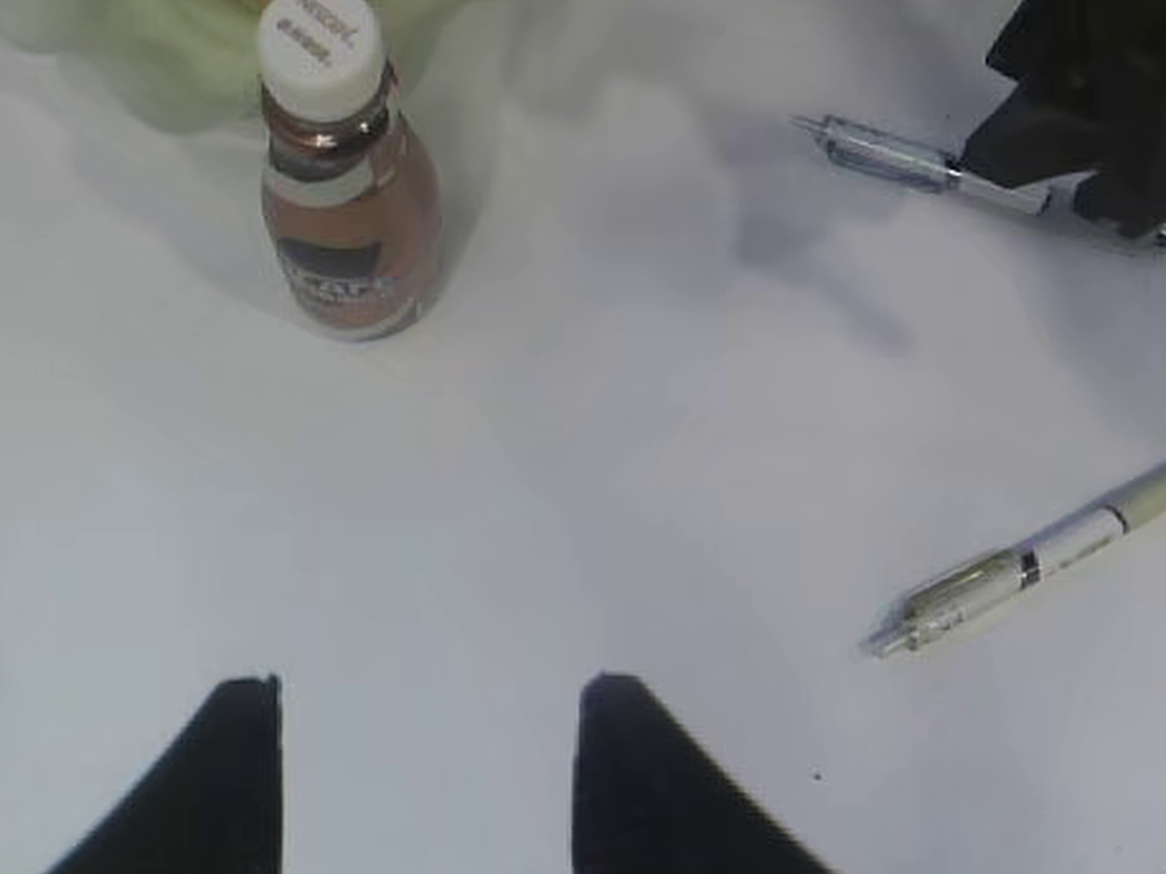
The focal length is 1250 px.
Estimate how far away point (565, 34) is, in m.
0.491
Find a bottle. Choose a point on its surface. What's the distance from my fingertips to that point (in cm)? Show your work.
Where the fingertips would meet: pixel (426, 769), depth ≈ 12.0 cm
Bottle: pixel (346, 189), depth ≈ 35.7 cm
Ahead = object depth − fingertip depth = 35.7 − 12.0 = 23.7 cm
Right of the fingertips ≈ -1.8 cm
Down from the fingertips ≈ -10.3 cm
Distance = √(ahead² + right² + down²) = √(23.7² + (-1.8)² + (-10.3)²) = 25.9 cm
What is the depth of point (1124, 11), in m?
0.327
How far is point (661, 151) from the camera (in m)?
0.476
